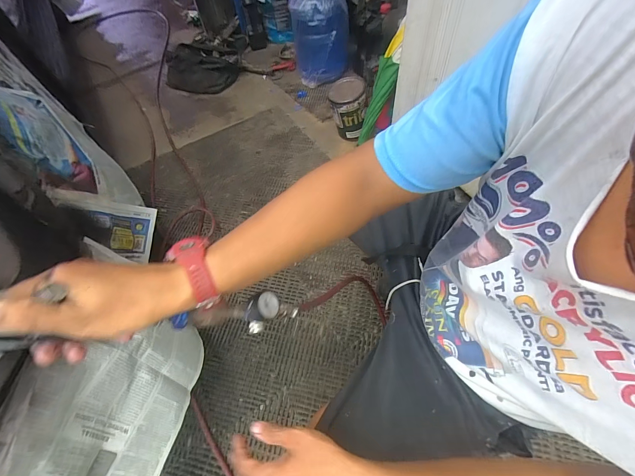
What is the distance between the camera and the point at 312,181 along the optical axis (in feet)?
1.049

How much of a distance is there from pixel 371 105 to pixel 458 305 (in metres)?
0.966

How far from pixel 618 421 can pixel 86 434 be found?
639 mm

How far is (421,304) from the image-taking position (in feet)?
1.703

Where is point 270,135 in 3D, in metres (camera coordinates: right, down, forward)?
(-0.220, -0.486, 1.393)

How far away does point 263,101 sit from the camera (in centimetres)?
157.9

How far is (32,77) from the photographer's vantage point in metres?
0.754

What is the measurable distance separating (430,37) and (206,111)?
1187mm

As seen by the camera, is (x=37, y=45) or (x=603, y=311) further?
(x=37, y=45)

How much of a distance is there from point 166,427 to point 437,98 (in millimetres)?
703

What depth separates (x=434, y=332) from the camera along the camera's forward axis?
1.512 feet

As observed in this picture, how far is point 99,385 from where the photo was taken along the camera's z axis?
0.469 metres

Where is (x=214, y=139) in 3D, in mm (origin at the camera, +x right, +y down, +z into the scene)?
(-509, -490, 1459)

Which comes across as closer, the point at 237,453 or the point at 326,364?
the point at 237,453

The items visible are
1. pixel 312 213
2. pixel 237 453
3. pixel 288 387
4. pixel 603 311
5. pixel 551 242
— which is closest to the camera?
pixel 603 311

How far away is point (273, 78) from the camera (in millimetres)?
1709

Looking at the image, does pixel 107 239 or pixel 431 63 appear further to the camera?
pixel 431 63

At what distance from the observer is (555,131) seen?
0.213 meters

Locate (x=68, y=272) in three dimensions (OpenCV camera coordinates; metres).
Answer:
(-0.214, 0.030, 0.252)

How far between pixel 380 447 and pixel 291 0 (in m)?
1.639

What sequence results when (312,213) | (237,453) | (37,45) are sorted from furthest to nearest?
1. (37,45)
2. (237,453)
3. (312,213)

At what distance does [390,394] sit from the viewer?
470 mm

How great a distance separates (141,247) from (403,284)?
0.702m
